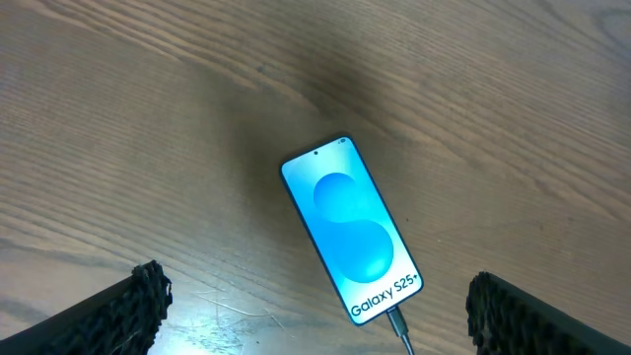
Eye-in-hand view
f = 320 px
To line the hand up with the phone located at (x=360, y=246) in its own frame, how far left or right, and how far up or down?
right: 3.8 centimeters / down: 10.7 centimeters

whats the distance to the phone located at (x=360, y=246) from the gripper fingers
19.4 centimeters

